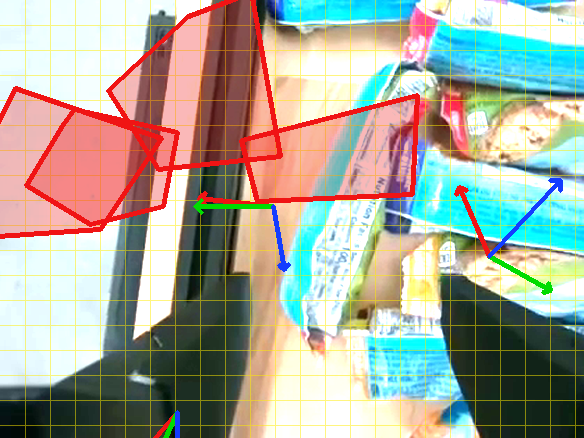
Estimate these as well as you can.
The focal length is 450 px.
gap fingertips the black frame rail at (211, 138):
11 cm
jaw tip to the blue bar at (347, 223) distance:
7 cm
